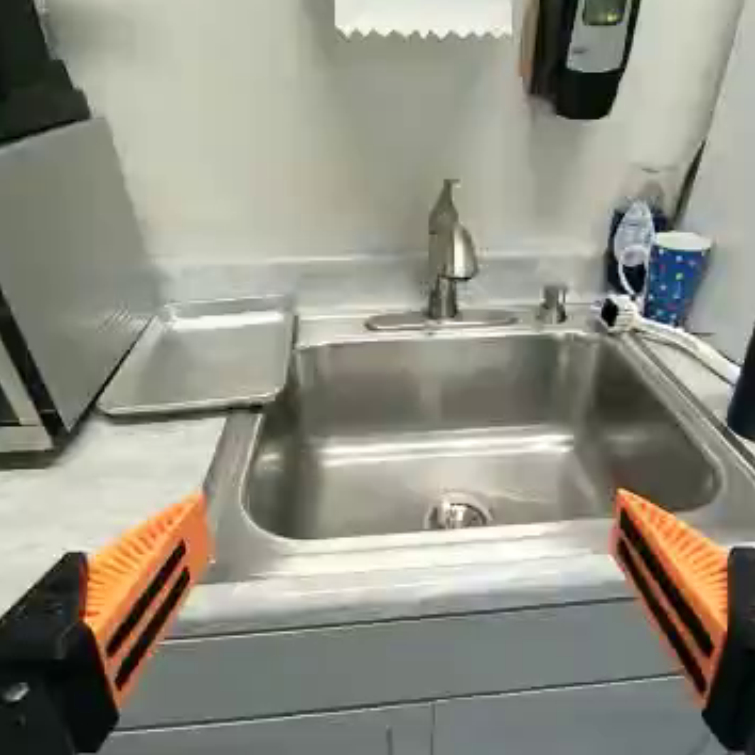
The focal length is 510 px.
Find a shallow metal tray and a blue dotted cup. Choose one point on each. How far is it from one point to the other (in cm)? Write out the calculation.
Shallow metal tray: at (203, 363), depth ≈ 76.0 cm
Blue dotted cup: at (675, 278), depth ≈ 79.0 cm
Gap across the image ≈ 73.4 cm
Depth gap = 79.0 - 76.0 = 3.0 cm
Distance = √(gap across the image² + depth gap²) = √(73.4² + 3.0²) = 73.5 cm
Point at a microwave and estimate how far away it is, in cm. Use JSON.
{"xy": [24, 269], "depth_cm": 51.4}
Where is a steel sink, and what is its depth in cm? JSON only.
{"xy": [320, 495], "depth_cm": 80.6}
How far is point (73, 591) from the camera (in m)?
0.12
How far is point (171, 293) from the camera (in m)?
0.89
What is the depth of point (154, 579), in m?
0.14
